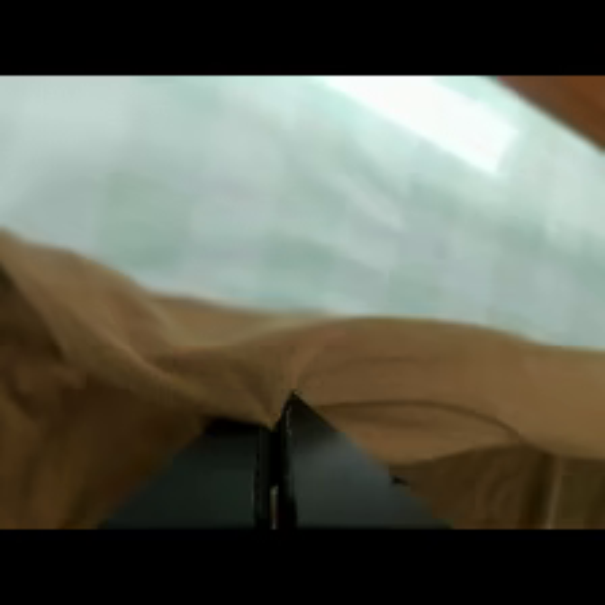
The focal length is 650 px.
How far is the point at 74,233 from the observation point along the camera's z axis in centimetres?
25.6

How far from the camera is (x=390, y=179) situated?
34.4cm

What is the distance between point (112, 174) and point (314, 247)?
104 mm

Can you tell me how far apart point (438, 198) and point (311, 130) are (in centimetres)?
9.0

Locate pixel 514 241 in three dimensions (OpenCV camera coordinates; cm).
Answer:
(14.2, -4.4, 39.7)

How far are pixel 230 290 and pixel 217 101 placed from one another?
0.085m

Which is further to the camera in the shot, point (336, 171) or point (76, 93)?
point (336, 171)

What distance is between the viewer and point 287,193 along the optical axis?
31.0 centimetres

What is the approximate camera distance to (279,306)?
309 mm

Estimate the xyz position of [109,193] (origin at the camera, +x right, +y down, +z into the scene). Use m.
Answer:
(-0.070, -0.049, 0.263)

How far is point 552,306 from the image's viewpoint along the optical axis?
416 mm

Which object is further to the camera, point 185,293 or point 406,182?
point 406,182

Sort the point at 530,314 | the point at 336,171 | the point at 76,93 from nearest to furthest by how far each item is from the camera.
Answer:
1. the point at 76,93
2. the point at 336,171
3. the point at 530,314

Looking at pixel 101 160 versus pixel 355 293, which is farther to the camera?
pixel 355 293

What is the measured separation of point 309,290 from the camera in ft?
1.042

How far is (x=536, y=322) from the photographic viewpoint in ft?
1.337

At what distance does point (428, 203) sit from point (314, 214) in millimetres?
78

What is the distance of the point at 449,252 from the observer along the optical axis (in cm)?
36.7

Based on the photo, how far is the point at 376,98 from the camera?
33.9cm

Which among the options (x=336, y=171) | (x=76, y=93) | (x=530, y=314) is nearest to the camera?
(x=76, y=93)

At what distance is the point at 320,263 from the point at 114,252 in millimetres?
103

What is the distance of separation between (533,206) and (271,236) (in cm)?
19.4

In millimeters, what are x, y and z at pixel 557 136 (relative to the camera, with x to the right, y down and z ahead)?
(178, -114, 418)
